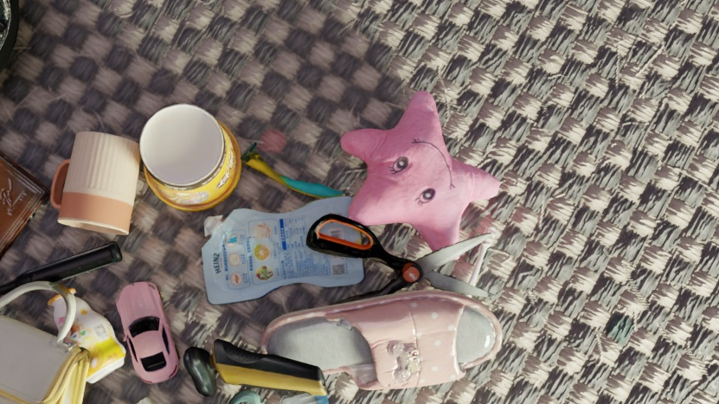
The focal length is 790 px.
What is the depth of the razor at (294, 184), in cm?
95.2
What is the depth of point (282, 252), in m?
0.920
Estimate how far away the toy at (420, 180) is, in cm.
92.3
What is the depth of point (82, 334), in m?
0.894
